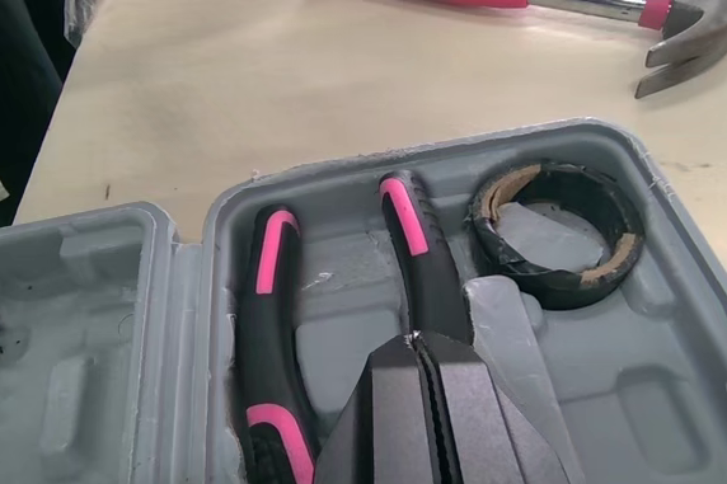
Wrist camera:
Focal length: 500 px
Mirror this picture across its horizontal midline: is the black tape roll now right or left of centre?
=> right
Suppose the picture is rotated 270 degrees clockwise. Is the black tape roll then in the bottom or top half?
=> top
